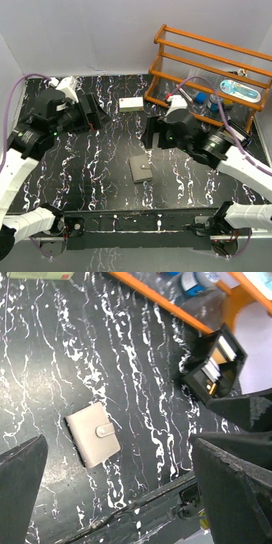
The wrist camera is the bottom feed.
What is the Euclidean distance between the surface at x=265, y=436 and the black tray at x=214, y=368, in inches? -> 18.1
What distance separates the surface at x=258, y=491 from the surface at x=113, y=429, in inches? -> 16.1
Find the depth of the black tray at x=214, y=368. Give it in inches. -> 26.1
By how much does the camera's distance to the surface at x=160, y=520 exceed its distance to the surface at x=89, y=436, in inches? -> 4.3
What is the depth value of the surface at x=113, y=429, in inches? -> 18.8
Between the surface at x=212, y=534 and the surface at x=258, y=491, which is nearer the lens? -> surface at x=258, y=491
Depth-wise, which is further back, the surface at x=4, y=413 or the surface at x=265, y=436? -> surface at x=4, y=413
